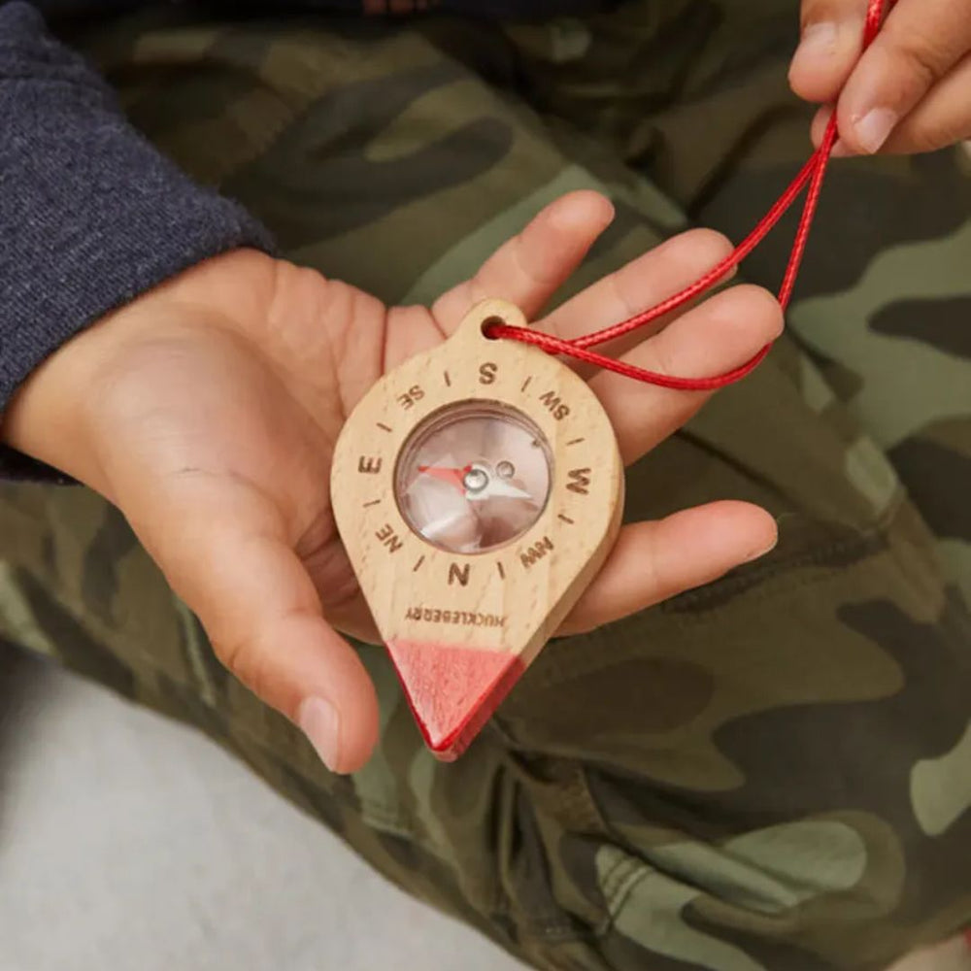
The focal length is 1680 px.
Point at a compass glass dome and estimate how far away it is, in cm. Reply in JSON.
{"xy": [474, 477], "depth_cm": 30.0}
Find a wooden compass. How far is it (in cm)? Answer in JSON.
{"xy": [475, 514], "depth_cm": 29.8}
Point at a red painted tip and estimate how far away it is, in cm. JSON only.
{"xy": [452, 689], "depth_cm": 27.7}
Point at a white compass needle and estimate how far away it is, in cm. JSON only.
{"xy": [498, 491], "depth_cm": 29.9}
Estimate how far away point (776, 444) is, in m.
0.355
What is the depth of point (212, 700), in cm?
39.3
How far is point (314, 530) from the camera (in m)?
0.300
